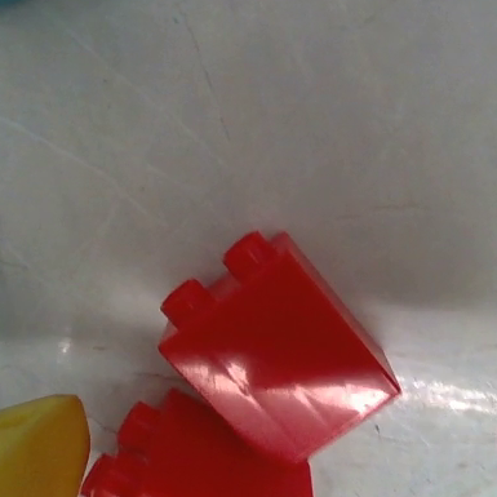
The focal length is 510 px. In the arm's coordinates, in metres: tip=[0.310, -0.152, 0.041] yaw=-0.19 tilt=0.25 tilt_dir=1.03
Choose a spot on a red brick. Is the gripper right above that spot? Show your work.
Red brick: pixel (276, 359)
Where the gripper would land: (290, 406)
Error right in the image ≈ -0.002 m
Error up in the image ≈ 0.010 m
Image right, in the arm's axes = (cos(yaw), sin(yaw)) = (cos(-0.19), sin(-0.19)) = (0.982, -0.189)
Image up, in the arm's axes = (-sin(yaw), cos(yaw)) = (0.189, 0.982)
Move = error right × image right + error up × image up = -0.002 × (0.982, -0.189) + 0.010 × (0.189, 0.982) = (0.000, 0.010) m
New position = tip + move = (0.310, -0.152) + (0.000, 0.010) = (0.310, -0.142) m
Distance to move = √(0.000² + 0.010²) = 0.010 m
Lined up (within 0.02 m)? 0.010 < 0.02, so yes
